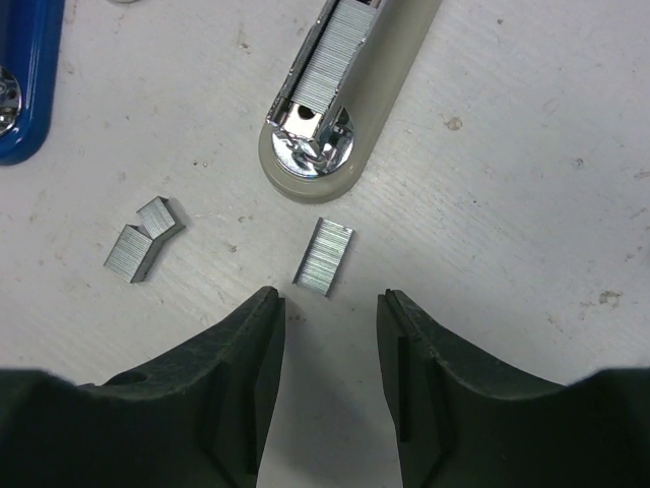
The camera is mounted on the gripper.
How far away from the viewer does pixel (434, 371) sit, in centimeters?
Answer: I'd estimate 8 cm.
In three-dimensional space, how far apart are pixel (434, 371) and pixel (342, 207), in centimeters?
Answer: Just about 9 cm.
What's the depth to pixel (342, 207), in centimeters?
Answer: 16 cm.
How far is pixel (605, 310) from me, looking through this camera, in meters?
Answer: 0.14 m from the camera.
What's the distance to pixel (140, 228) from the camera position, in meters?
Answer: It's roughly 0.16 m from the lens.
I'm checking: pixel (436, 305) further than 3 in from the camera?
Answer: yep
